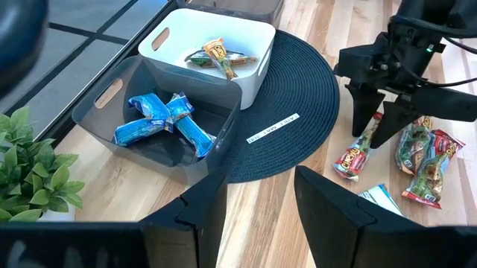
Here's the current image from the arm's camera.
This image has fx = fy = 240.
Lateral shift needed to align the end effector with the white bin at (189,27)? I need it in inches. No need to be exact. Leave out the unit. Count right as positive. -4
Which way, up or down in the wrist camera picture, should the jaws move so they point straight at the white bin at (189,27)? up
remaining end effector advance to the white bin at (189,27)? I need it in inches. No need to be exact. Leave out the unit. 16
